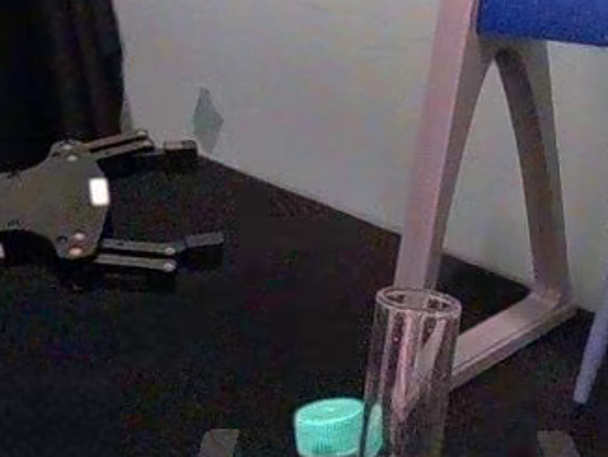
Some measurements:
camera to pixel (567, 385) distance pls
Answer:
That's 0.42 m.
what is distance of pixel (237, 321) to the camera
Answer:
It's roughly 0.52 m from the lens.
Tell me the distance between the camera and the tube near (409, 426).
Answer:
About 0.14 m from the camera.
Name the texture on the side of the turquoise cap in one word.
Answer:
Ridged
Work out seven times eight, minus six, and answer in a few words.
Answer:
It equals fifty.
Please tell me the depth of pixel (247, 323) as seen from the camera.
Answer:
Its depth is about 0.51 m.
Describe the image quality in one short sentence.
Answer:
The image is dim and grainy, with soft detail.
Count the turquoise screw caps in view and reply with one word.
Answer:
One
